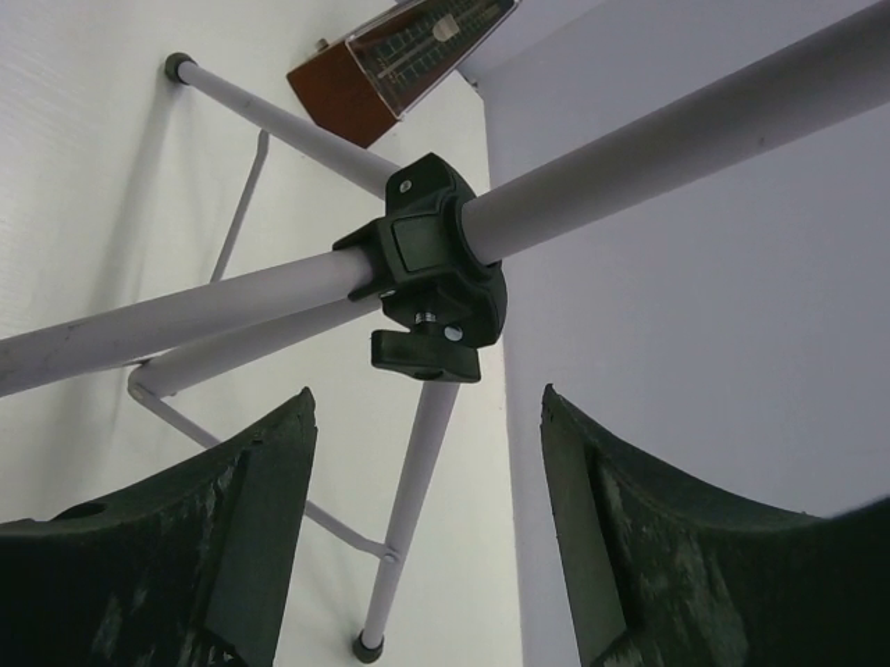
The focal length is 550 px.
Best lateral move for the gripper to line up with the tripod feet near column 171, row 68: left.
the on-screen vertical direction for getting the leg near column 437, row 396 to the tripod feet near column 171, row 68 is up
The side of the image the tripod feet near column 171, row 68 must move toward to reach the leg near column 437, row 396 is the right.
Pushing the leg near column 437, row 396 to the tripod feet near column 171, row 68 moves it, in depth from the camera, farther
